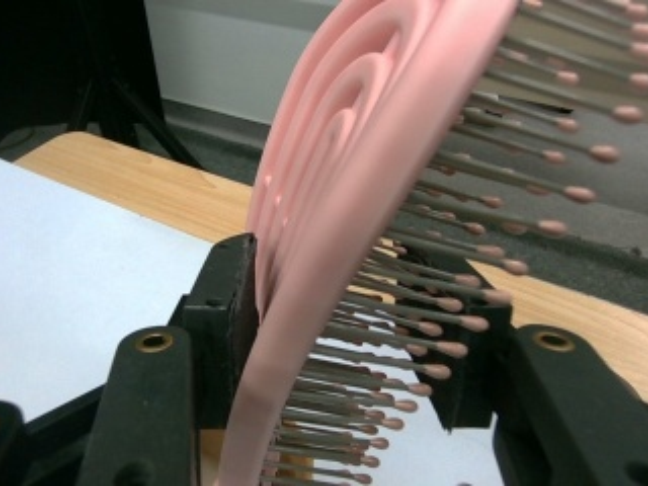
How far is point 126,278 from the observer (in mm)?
304

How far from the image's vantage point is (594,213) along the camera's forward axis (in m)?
1.408

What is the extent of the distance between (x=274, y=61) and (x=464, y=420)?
55.47 inches

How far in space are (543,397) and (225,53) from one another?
59.82 inches

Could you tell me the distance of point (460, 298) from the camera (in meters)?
0.081

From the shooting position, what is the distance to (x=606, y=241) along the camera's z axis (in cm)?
132.4

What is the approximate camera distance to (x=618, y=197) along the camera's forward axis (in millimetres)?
1473

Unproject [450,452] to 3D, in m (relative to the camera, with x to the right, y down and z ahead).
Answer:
(0.065, 0.109, 0.233)

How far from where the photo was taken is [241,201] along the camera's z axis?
40.2 cm

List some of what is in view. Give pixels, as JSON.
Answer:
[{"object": "bristles", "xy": [470, 183]}, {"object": "pink hairbrush", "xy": [349, 203]}]

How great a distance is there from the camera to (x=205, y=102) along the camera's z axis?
156.3 cm

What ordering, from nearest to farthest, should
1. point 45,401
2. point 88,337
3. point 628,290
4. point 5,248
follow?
point 45,401
point 88,337
point 5,248
point 628,290

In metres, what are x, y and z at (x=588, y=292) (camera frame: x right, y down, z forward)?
(0.682, 0.129, 1.190)

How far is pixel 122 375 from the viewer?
0.060 metres

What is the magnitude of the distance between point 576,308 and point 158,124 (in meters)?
1.323

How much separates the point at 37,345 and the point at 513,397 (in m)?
0.284

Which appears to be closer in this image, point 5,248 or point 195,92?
point 5,248
